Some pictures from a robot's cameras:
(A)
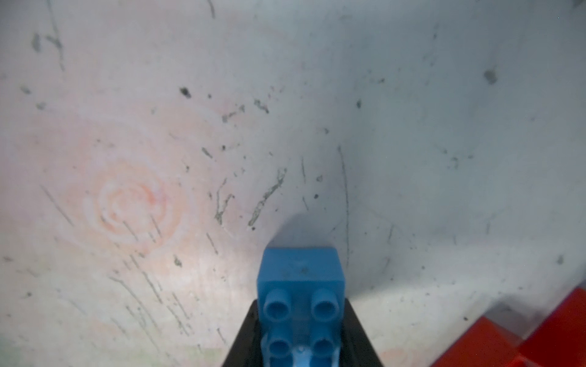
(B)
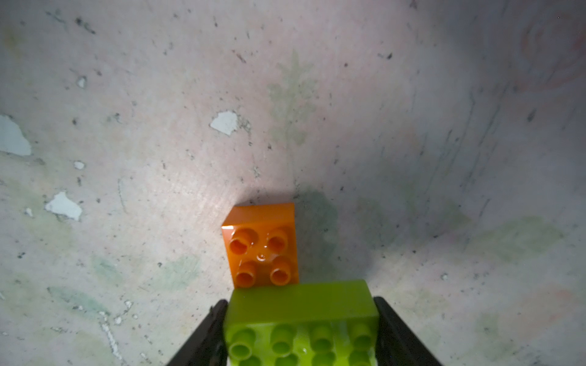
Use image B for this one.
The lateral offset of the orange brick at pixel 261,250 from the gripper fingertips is 1.4 cm left.
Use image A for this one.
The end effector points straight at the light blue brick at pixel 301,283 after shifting 0.2 cm right and 2.8 cm up.
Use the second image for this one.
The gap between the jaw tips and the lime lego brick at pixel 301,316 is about 2.3 cm.
